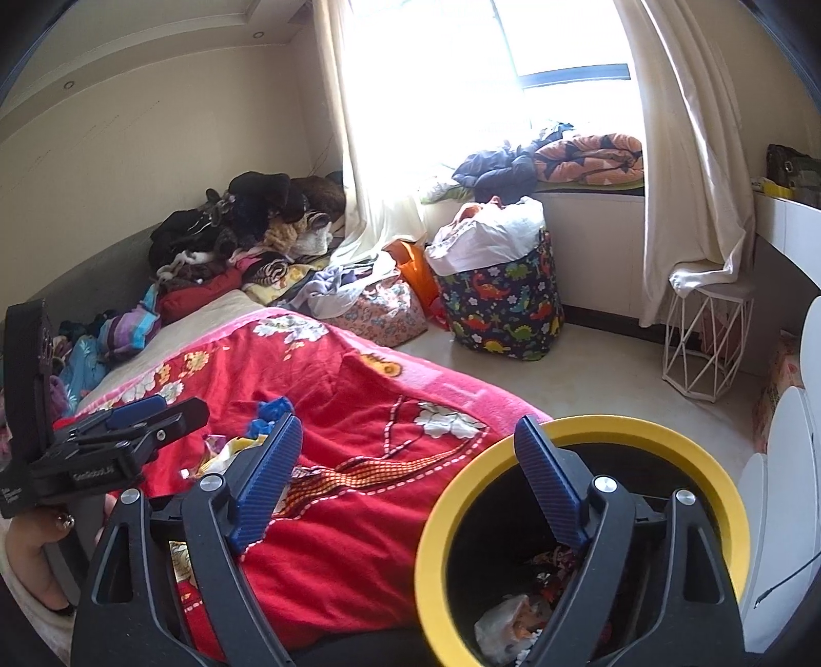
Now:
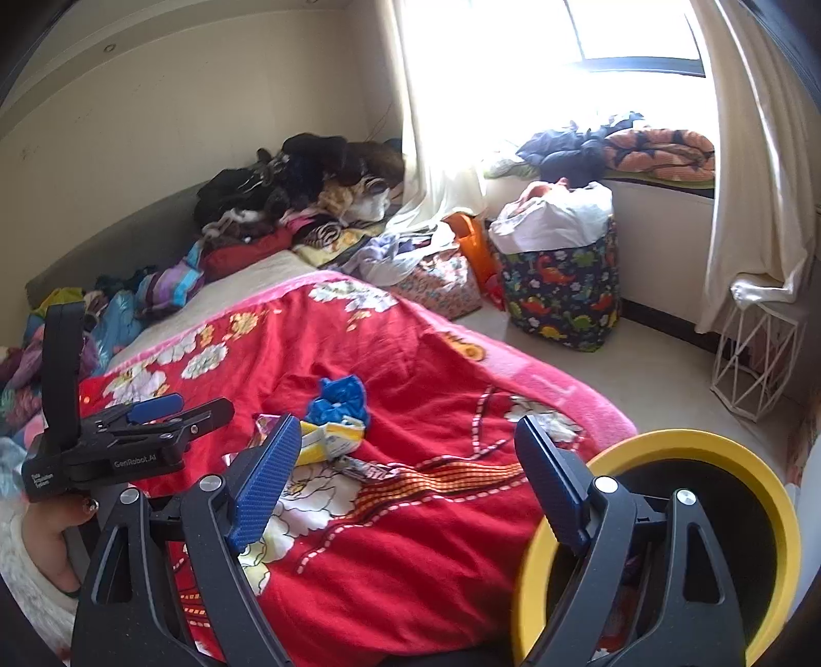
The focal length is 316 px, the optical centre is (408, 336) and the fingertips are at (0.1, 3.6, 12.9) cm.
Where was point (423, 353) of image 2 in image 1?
[343, 374]
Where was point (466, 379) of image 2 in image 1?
[381, 393]
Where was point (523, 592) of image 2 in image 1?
[417, 564]
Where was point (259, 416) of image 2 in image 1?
[208, 436]
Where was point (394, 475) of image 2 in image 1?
[316, 475]
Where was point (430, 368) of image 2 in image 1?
[349, 385]
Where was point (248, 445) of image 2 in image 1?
[200, 461]
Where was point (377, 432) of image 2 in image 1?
[306, 443]
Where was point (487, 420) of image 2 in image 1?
[397, 425]
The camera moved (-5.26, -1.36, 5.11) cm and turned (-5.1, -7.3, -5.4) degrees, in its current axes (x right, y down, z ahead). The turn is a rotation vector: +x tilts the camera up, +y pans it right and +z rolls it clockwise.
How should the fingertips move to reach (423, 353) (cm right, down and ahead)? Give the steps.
In image 1: (343, 374)
Lens distortion: small
Corrected for the turn = (343, 374) rotated by (5.1, 7.3, 5.4) degrees = (382, 341)
Shift in x = 382 - 423 = -41 px
Pixels from centre = 382 - 408 = -26 px
Depth = (focal length · move right - pixels from centre · move ahead) / shift = (316 · (-5.26) - (-26) · 5.11) / (-41) = (-1662.16 - (-132.86)) / (-41) = -1529.3 / (-41) = 37.3 cm
Right of the camera = (x - centre x) · depth / focal length = (423 - 408) · 37.3 / 316 = 1.8 cm
Down from the camera = (y - centre y) · depth / focal length = (353 - 336) · 37.3 / 316 = 2.0 cm
Offset = (right, down, depth) - fingertips = (1.8, 2.0, 37.3) - (0.1, 3.6, 12.9) = (1.7, -1.6, 24.4) cm
Between the fingers? no
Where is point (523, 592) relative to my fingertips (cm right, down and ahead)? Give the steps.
In image 1: (417, 564)
Lens distortion: too large to triangulate
Depth ≈ 13.0 cm
Right of the camera ≈ 6.8 cm
Down from the camera ≈ 15.1 cm
Offset = (right, down, depth) - fingertips = (6.8, 15.1, 13.0) - (0.1, 3.6, 12.9) = (6.7, 11.5, 0.1) cm
Between the fingers? no
